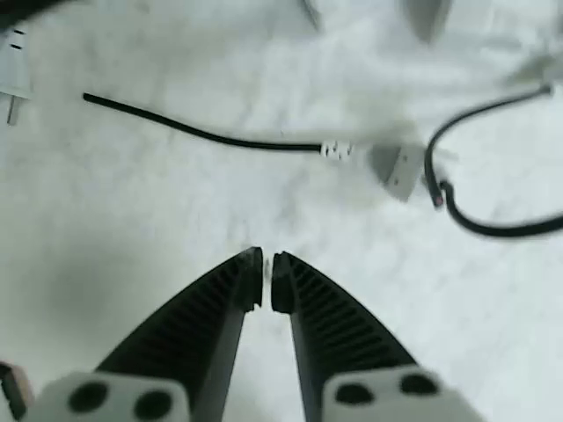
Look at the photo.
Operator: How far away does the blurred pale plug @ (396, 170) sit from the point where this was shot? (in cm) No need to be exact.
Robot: 21 cm.
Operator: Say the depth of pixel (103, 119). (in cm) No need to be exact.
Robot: 21 cm.
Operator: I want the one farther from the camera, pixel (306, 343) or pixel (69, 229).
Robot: Pixel (69, 229).
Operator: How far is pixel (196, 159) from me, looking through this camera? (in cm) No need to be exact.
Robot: 22 cm.
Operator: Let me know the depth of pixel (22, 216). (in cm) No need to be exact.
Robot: 22 cm.
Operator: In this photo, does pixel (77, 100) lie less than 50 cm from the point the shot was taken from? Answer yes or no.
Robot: Yes.
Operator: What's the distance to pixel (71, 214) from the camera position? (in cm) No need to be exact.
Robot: 22 cm.
